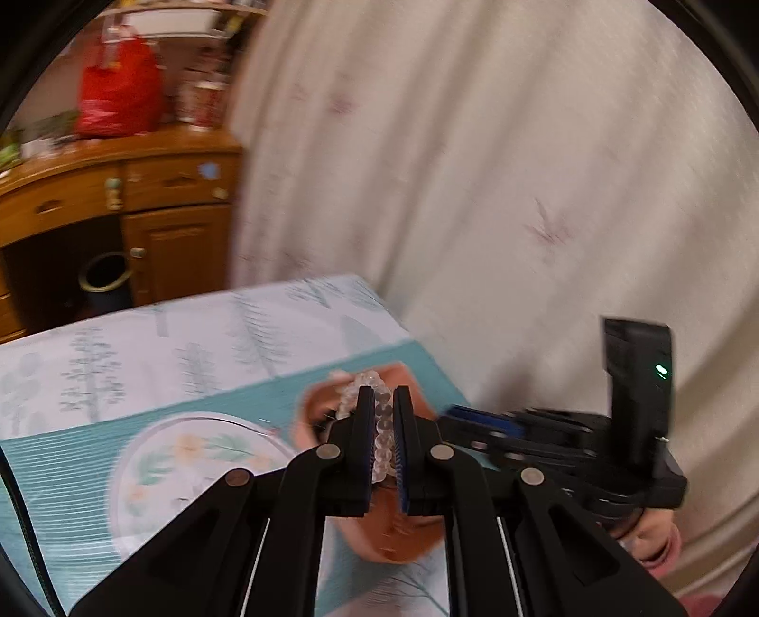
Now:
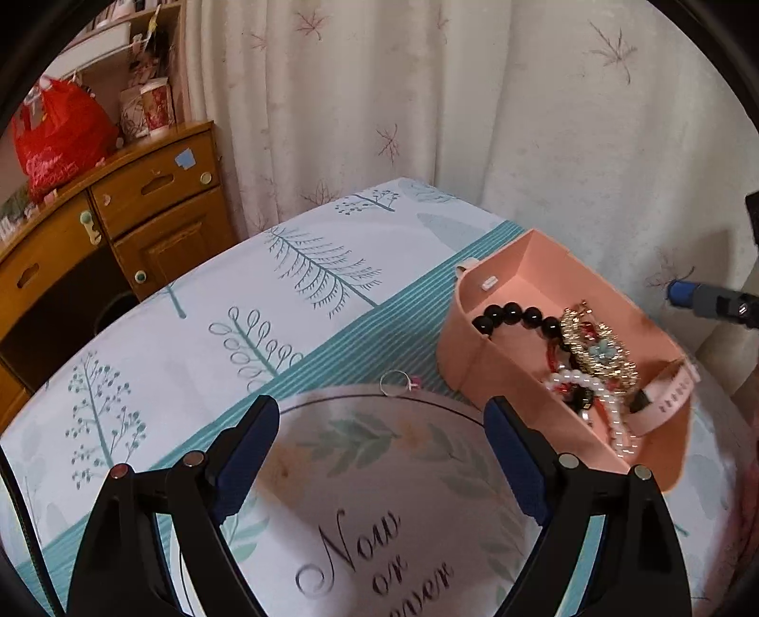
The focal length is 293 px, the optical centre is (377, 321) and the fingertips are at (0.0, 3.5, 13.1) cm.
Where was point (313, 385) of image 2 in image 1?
[220, 410]
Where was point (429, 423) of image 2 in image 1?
[270, 455]
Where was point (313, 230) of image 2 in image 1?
[264, 306]
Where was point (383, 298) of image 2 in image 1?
[281, 374]
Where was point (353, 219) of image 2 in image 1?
[295, 306]
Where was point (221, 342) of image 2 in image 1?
[178, 363]
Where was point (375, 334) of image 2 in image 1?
[266, 395]
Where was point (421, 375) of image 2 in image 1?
[280, 428]
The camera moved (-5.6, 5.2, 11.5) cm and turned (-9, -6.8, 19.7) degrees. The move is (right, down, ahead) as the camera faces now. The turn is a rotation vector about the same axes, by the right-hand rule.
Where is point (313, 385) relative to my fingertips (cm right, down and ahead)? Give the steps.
Same point in image 1: (220, 410)
Lens distortion: too large to triangulate
Depth: about 16.1 cm
Right of the camera: about -3.7 cm
Down from the camera: about 3.6 cm
Offset = (right, down, depth) - fingertips = (-3.7, 3.6, 16.1) - (0.0, 3.5, 13.1) = (-3.7, 0.1, 3.0) cm
Between the fingers? no
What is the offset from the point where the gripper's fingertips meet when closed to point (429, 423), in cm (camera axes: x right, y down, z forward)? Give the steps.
Same point in image 1: (270, 455)
Lens distortion: too large to triangulate
Depth: about 14.9 cm
Right of the camera: about 2.8 cm
Down from the camera: about 5.4 cm
Offset = (right, down, depth) - fingertips = (2.8, 5.4, 14.9) - (0.0, 3.5, 13.1) = (2.8, 1.9, 1.8) cm
Between the fingers? no
